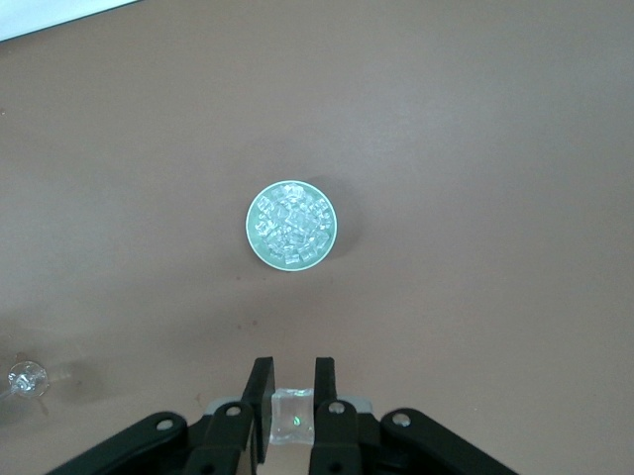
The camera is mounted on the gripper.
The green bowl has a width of 135 mm.
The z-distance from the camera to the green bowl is 581 mm.
